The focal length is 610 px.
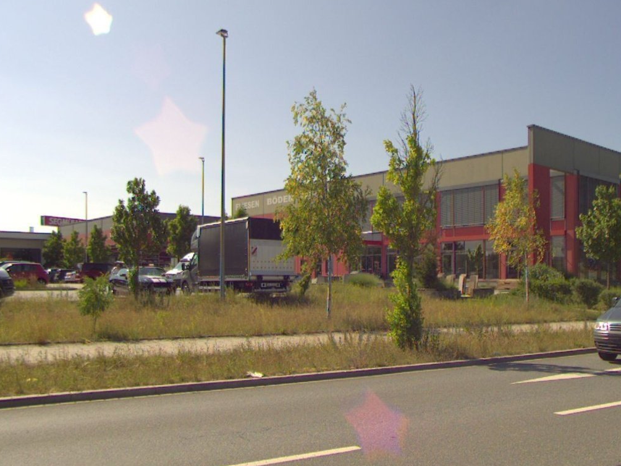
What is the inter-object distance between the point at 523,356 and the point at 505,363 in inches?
44.9

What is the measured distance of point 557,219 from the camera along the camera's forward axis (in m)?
48.3

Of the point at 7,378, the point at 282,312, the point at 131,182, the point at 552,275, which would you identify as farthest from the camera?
the point at 552,275

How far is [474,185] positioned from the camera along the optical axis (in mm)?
53953

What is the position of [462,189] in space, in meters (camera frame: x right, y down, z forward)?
(13.53, -3.70, 54.96)

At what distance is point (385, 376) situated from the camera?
31.2 ft

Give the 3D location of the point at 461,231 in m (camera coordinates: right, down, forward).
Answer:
(13.43, -0.11, 54.66)

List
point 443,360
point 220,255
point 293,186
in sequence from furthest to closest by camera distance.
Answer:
point 220,255
point 293,186
point 443,360

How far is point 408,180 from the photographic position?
13.0 metres

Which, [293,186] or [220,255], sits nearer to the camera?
[293,186]

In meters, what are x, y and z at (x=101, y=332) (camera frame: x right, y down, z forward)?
(-4.86, 2.24, 13.96)

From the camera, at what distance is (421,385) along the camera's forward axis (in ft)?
28.8

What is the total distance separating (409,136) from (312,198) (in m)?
7.23

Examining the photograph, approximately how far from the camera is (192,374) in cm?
888

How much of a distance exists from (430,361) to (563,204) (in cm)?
4096

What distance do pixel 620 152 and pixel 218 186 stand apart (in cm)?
4277

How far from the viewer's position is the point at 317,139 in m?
20.0

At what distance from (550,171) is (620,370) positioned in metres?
41.1

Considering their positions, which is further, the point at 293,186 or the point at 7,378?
the point at 293,186

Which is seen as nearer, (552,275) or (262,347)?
(262,347)

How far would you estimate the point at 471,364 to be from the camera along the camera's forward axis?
11274mm

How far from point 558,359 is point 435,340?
7.93 ft

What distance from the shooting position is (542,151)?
148 feet
